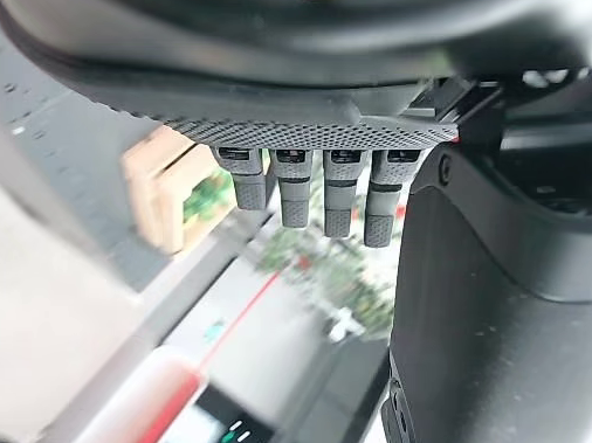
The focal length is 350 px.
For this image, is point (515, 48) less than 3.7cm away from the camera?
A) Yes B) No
B
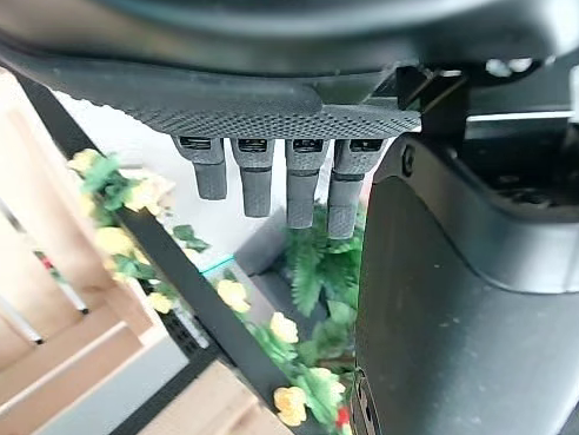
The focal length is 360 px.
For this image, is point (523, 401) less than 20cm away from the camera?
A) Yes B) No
A
